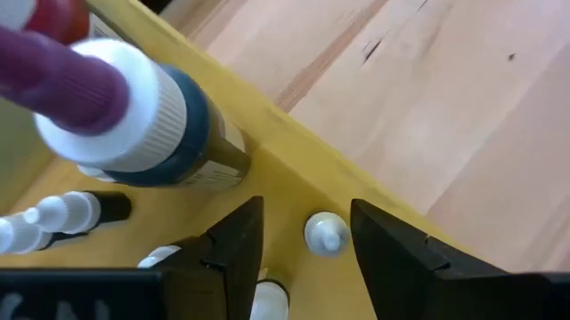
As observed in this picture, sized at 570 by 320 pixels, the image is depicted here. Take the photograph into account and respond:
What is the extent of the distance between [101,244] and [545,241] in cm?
22.6

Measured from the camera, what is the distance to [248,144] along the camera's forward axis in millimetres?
153

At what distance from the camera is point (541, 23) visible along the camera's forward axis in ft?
0.498

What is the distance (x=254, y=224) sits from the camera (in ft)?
0.270

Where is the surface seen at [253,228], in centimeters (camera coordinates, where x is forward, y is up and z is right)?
(8.0, -1.8, -0.9)

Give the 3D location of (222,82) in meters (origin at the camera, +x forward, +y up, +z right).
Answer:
(0.156, 0.044, -0.035)

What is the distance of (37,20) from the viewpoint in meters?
0.079

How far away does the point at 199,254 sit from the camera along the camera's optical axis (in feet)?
0.206

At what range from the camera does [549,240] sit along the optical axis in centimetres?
14.0

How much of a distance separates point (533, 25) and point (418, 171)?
101 mm

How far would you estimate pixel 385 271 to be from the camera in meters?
0.080

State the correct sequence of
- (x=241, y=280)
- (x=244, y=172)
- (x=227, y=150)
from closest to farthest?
(x=241, y=280) → (x=227, y=150) → (x=244, y=172)

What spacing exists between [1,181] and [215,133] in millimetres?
151

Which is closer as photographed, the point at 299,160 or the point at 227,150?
the point at 227,150

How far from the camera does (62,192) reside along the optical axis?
0.510ft

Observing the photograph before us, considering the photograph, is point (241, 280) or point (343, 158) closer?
point (241, 280)

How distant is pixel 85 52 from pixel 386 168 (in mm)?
131
